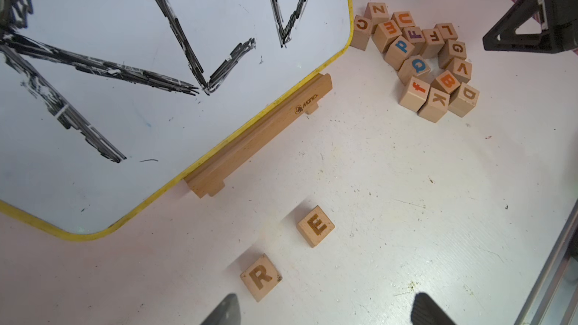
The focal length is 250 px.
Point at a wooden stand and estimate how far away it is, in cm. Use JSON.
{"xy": [205, 179], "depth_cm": 23.7}
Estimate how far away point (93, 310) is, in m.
0.236
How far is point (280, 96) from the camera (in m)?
0.282
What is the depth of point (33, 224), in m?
0.175
